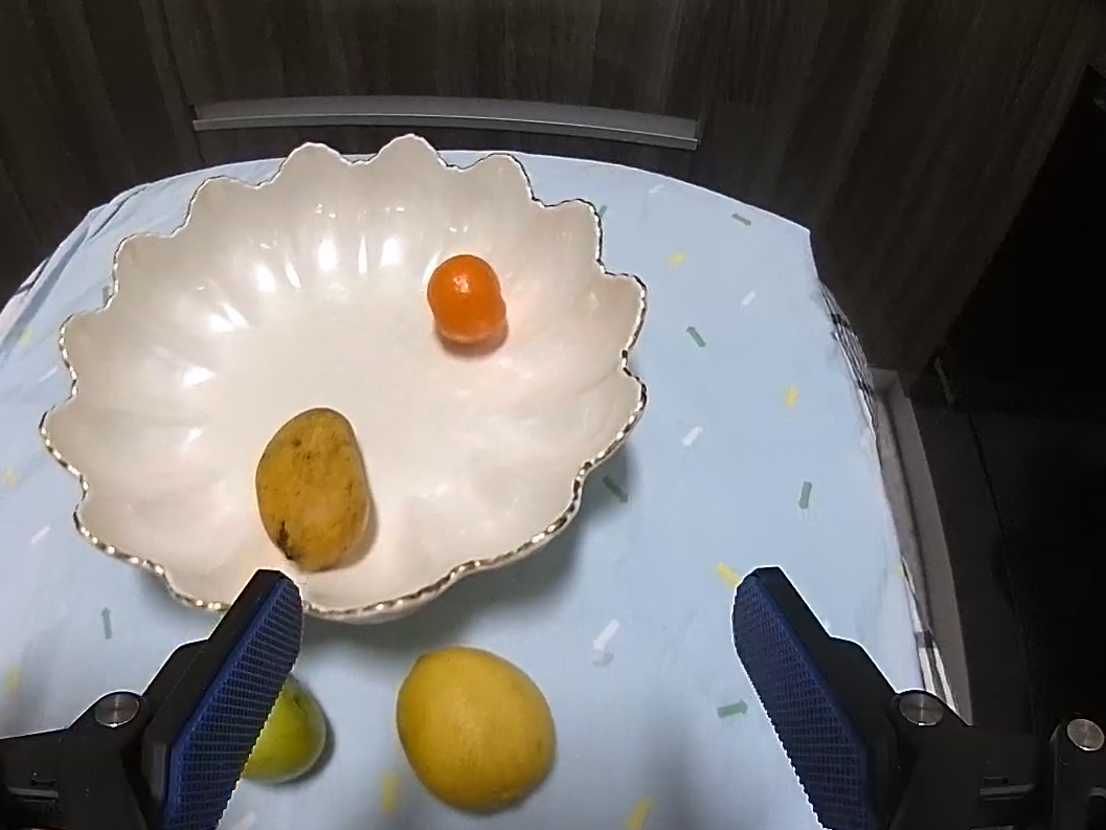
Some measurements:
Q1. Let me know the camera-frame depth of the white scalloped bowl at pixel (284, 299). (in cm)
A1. 35.9 centimeters.

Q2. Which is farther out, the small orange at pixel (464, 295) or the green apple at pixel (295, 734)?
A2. The small orange.

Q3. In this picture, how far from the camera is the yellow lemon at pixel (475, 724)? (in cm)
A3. 19.1 centimeters.

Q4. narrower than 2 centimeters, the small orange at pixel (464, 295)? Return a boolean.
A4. False

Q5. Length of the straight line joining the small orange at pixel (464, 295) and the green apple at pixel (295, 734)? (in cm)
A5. 21.3 centimeters.

